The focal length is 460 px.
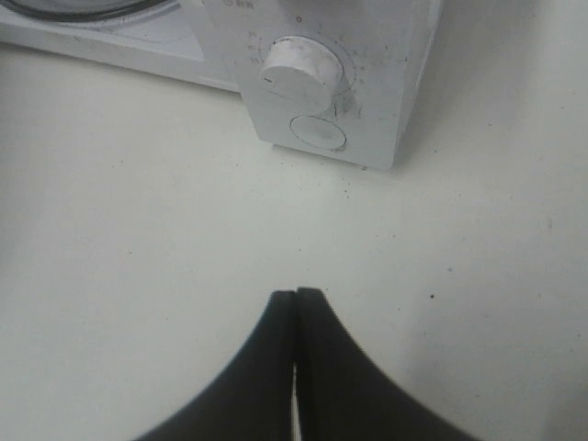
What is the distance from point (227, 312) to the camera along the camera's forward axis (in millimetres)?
292

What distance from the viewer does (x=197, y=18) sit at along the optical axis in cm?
24.8

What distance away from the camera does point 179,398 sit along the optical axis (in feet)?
0.903

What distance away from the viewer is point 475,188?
30.3 cm

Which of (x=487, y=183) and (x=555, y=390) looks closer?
(x=555, y=390)

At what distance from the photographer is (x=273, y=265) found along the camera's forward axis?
0.300 metres

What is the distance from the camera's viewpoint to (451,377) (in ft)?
0.864

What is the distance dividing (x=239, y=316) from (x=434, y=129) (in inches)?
7.27

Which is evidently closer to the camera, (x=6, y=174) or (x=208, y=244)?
(x=208, y=244)

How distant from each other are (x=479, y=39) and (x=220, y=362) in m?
0.294

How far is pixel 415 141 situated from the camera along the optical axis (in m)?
0.321

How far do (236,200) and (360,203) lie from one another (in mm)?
86

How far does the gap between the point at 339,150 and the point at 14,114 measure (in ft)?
0.901

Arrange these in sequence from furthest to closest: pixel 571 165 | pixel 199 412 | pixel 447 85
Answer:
pixel 447 85, pixel 571 165, pixel 199 412

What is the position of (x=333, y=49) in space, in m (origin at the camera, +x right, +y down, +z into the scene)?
(0.017, -0.068, 0.205)

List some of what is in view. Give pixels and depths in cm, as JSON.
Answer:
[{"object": "round button", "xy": [319, 132], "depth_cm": 27.9}]

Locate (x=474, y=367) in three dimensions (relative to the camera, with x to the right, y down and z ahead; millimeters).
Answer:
(103, 94, 264)

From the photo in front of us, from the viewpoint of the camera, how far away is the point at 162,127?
0.353m
